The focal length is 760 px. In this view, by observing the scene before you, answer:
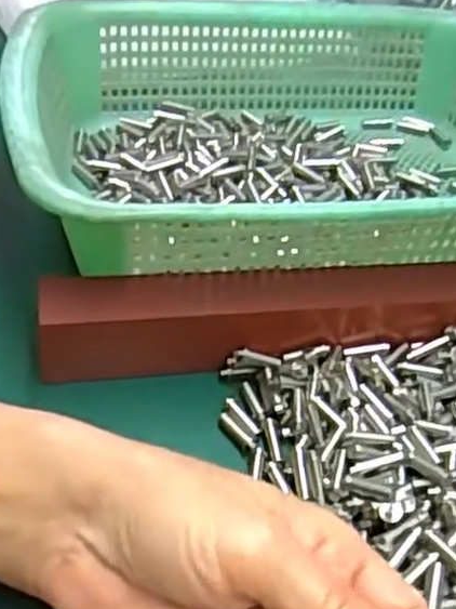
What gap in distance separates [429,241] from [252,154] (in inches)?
4.72

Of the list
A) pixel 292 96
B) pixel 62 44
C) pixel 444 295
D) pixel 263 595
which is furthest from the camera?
pixel 292 96

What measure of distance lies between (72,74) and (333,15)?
0.167 m

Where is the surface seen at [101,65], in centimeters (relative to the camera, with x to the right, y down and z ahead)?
(-7.5, -14.4, 46.3)

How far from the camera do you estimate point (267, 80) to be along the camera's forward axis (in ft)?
1.629

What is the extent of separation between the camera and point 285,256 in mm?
338

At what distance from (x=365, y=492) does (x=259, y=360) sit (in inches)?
2.99

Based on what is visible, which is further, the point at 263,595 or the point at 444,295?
the point at 444,295

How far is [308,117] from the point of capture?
0.504m

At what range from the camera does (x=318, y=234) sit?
1.079 feet

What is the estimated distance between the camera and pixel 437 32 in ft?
1.603

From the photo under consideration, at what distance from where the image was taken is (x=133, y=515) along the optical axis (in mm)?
218

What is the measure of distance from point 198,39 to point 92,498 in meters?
0.330

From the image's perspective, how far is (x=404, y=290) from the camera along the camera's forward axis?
0.339m

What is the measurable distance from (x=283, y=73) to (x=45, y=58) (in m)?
0.150

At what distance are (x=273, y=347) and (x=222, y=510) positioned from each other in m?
0.134

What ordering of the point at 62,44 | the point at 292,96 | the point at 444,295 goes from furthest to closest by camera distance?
1. the point at 292,96
2. the point at 62,44
3. the point at 444,295

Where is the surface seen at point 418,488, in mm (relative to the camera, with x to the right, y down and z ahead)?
(75, 72, 296)

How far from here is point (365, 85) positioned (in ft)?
1.658

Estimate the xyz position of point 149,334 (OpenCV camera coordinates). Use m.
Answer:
(-0.032, 0.012, 0.321)

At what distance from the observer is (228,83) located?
0.493m

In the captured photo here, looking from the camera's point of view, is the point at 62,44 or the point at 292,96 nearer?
the point at 62,44
